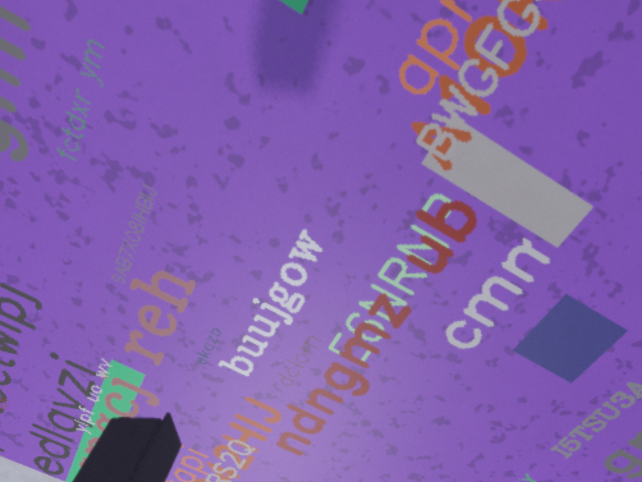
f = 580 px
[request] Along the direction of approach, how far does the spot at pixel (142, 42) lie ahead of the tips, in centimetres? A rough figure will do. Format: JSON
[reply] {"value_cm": 5}
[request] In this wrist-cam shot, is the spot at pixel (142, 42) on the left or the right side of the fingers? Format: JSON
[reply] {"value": "left"}
